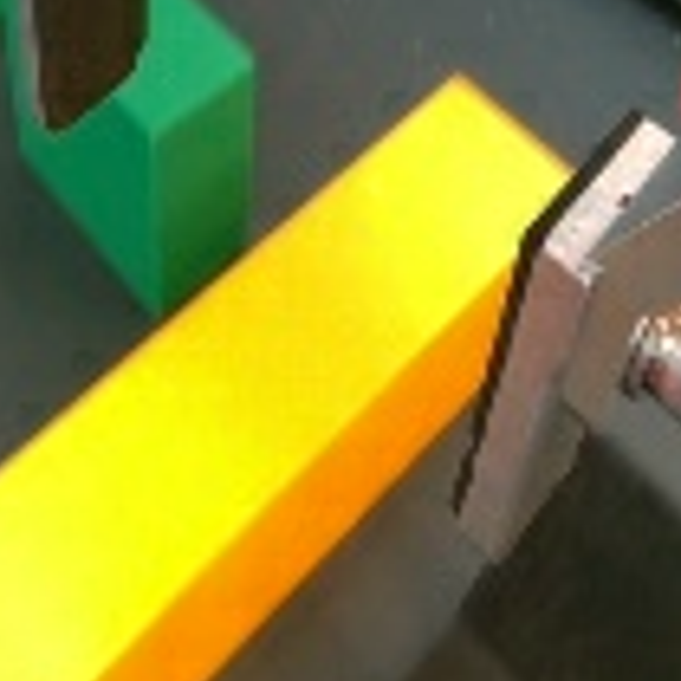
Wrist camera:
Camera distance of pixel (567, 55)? about 32.3 cm
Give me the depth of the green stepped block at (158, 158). about 22.3 cm
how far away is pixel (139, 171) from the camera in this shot about 22.8 cm
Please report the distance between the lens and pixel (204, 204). about 24.4 cm
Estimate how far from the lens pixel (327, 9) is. about 32.2 cm
